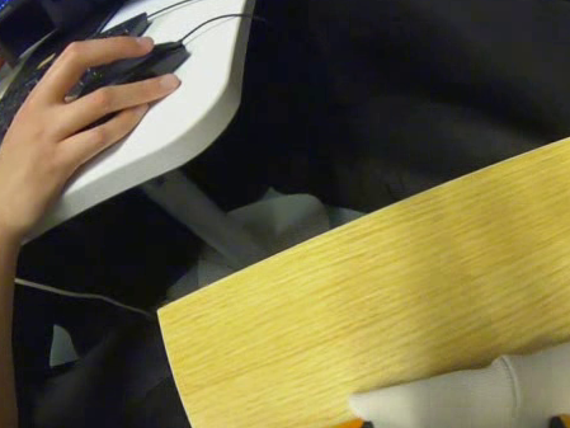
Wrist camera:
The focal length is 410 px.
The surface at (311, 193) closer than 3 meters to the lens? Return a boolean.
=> True
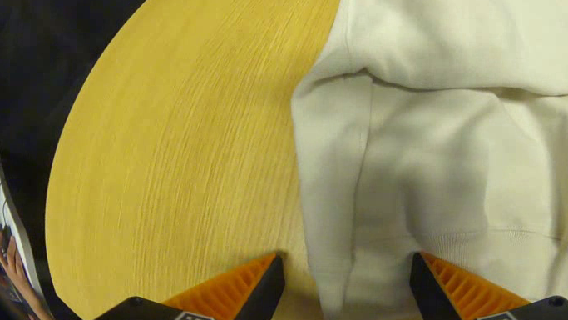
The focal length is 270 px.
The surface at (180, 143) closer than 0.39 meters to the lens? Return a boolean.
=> True
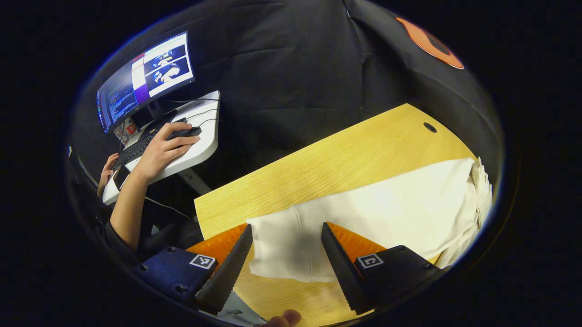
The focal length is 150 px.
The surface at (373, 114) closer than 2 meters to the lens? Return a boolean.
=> True
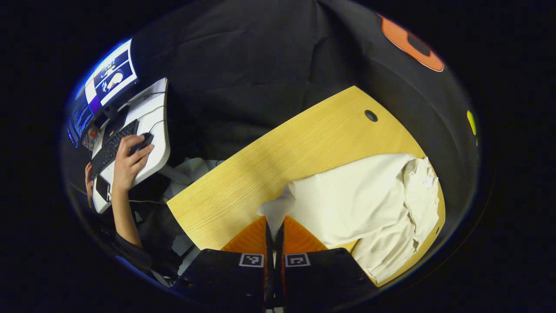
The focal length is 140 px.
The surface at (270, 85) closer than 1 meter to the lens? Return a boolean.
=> True
